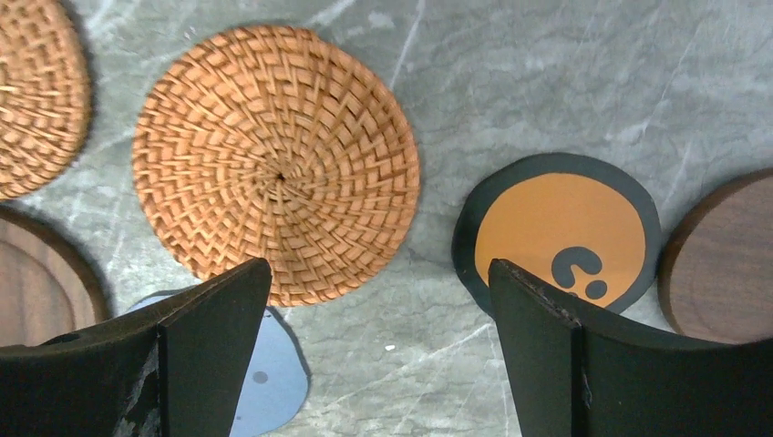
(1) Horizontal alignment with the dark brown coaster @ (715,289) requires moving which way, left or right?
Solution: Right.
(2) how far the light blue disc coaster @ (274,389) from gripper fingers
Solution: Approximately 0.088 m.
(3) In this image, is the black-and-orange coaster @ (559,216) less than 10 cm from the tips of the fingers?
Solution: yes
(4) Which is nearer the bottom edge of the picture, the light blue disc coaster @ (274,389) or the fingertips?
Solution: The light blue disc coaster @ (274,389).
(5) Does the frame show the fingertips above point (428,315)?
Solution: Yes.
